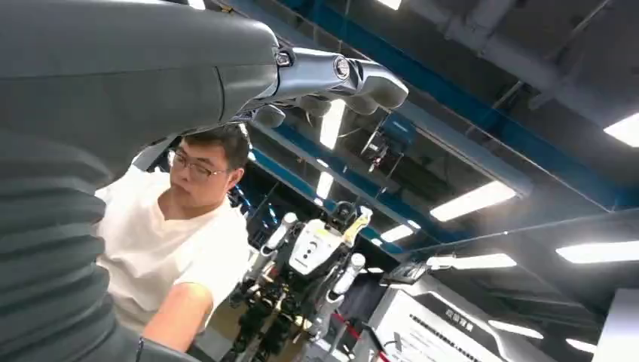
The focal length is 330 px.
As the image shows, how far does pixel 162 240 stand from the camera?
92.2cm

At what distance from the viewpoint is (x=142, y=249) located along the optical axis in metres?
0.923

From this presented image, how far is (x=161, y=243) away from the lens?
91.9 cm

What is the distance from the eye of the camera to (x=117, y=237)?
0.934 metres

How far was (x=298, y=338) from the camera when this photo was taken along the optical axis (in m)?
2.284

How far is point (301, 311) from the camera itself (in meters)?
2.183

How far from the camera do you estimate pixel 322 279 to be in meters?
2.187

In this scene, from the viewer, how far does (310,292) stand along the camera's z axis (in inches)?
85.99
